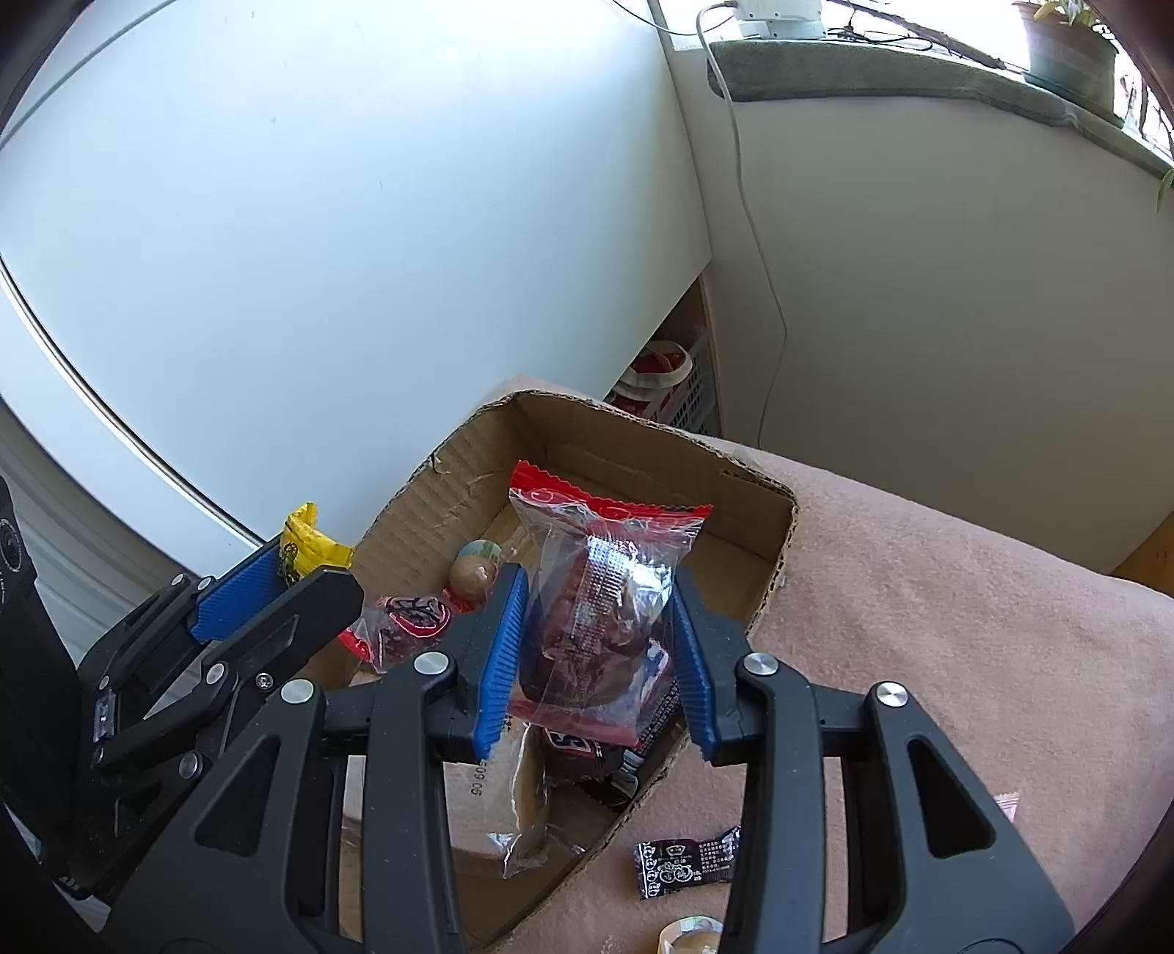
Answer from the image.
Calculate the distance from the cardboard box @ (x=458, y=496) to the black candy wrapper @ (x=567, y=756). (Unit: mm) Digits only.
147
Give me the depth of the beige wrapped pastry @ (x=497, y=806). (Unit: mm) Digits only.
127
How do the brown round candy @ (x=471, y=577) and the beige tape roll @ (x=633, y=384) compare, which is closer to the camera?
brown round candy
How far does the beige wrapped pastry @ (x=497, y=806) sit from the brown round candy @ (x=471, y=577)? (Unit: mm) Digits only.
120
